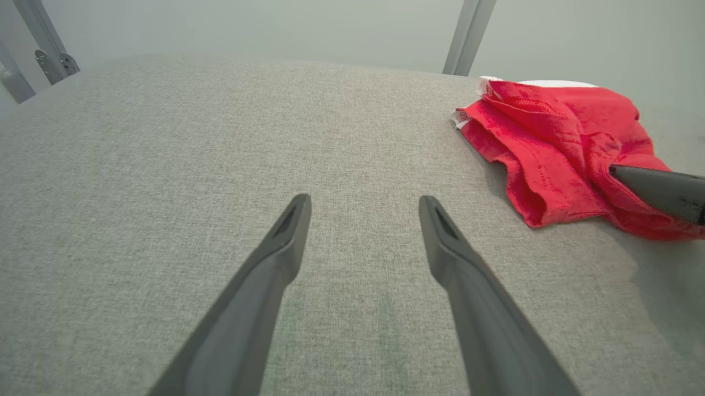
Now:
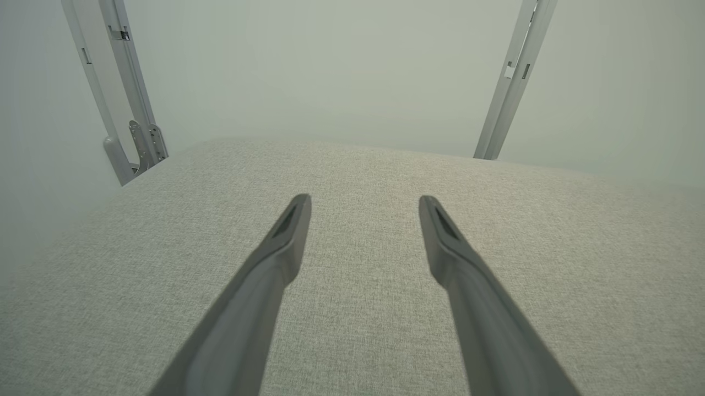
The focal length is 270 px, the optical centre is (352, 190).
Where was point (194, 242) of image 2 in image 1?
[60, 173]
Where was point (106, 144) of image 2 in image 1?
[4, 78]
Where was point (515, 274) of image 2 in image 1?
[469, 185]
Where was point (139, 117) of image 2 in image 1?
[46, 46]
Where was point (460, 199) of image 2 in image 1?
[413, 105]
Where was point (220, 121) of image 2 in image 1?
[143, 42]
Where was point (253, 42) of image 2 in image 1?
out of view
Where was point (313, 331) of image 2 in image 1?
[202, 270]
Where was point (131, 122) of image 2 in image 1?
[37, 52]
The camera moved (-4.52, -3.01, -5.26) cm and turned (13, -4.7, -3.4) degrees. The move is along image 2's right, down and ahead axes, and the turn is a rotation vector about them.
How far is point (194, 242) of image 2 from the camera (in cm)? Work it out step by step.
Match in image 1: (60, 173)
Lens distortion: too large to triangulate
Depth by eye: about 25.0 cm
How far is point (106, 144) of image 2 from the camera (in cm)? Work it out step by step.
Match in image 1: (4, 78)
Lens distortion: too large to triangulate
Depth by eye: about 69.1 cm
